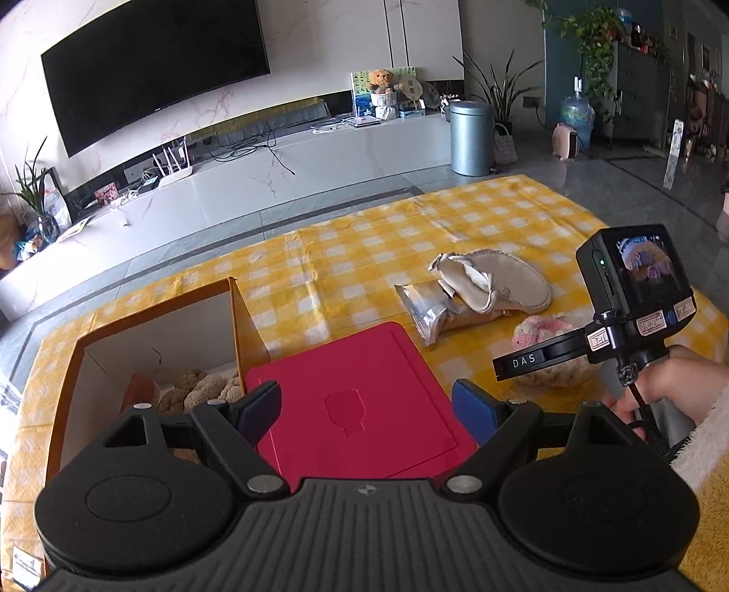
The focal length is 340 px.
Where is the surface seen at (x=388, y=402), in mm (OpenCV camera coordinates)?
(14, 59, 199)

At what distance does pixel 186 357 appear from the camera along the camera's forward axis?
0.354 m

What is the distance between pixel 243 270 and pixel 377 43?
1.720 meters

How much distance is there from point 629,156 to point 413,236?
2725 millimetres

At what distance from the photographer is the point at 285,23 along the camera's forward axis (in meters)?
1.284

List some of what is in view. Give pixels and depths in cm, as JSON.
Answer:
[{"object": "box", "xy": [151, 328], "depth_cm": 31.6}]

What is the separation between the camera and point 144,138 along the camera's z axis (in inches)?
55.27

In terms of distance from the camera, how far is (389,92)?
5.186ft

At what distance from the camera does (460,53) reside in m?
1.635

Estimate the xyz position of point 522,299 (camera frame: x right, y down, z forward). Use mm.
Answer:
(195, -5, 394)

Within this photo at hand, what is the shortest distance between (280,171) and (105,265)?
113.5 centimetres

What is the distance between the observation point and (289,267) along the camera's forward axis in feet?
1.696

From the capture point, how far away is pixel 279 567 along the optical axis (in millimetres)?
40

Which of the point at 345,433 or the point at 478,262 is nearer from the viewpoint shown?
the point at 345,433

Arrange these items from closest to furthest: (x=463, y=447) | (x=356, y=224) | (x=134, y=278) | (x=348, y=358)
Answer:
(x=463, y=447) < (x=348, y=358) < (x=356, y=224) < (x=134, y=278)

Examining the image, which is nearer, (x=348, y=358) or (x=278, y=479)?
(x=278, y=479)

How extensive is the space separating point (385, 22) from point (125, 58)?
1.397m

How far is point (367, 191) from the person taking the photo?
5.468 feet
